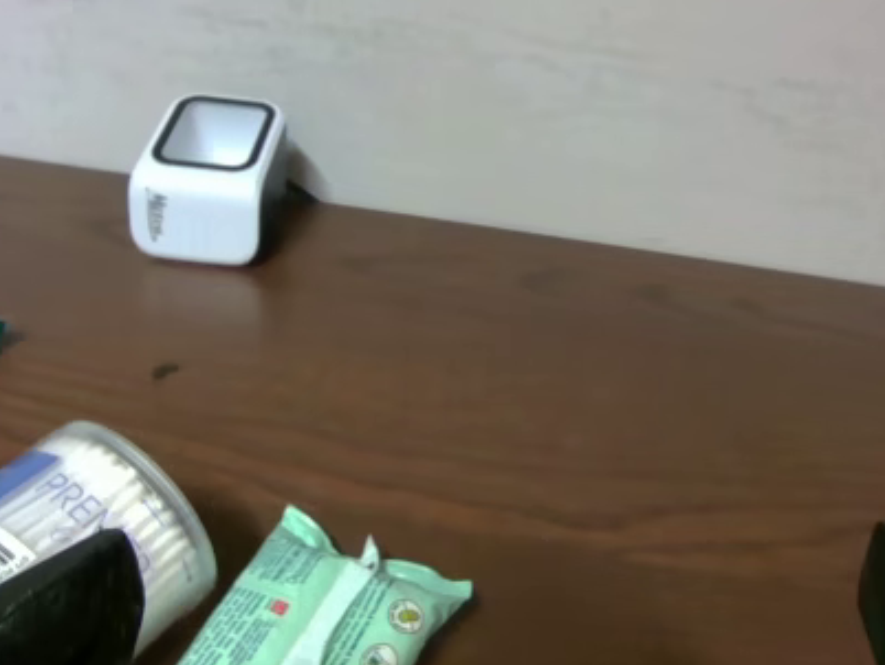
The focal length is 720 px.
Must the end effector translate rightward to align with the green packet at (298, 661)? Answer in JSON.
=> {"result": false}
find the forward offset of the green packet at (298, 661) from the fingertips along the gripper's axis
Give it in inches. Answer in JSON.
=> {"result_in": 3.6}
